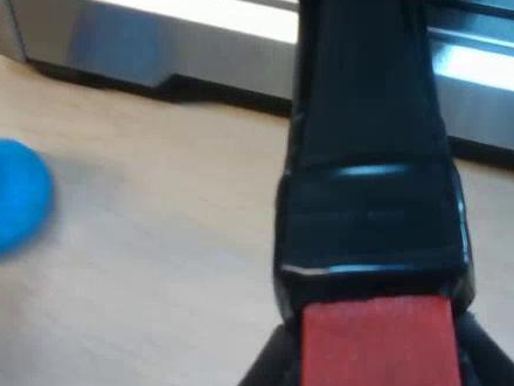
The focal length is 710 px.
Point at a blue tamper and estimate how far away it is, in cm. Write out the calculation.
Pixel: (4, 198)
Edge pixels: (14, 140), (14, 250)
Apparent size = 250 - 140 = 110 px
Real size ≈ 4.2 cm
Depth = focal length · real size / apparent size = 710 · 4.2 / 110 = 27.1 cm
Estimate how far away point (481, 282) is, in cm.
25.9
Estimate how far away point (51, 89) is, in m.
0.304
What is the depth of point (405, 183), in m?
0.095
